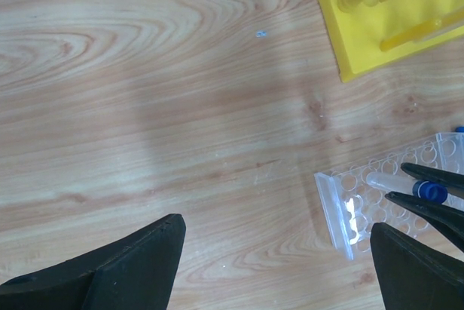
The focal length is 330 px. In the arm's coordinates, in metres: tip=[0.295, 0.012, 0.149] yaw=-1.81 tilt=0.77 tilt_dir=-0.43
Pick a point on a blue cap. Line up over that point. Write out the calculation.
Blue cap: pixel (428, 190)
Spot straight below the gripper: (249, 186)
Error right in the image: about 0.089 m
Error up in the image: about 0.014 m
Image right, in the arm's axes = (cos(yaw), sin(yaw)) = (cos(-1.81), sin(-1.81)) = (-0.237, -0.972)
Image up, in the arm's axes = (-sin(yaw), cos(yaw)) = (0.972, -0.237)
Move = error right * image right + error up * image up = 0.089 * (-0.237, -0.972) + 0.014 * (0.972, -0.237) = (-0.007, -0.090) m
Goal = tip + move = (0.295, 0.012) + (-0.007, -0.090) = (0.288, -0.078) m
Distance to move = sqrt((-0.007)^2 + (-0.090)^2) = 0.090 m
Lined up to begin with (within 0.02 m)? 0.090 >= 0.02, so no
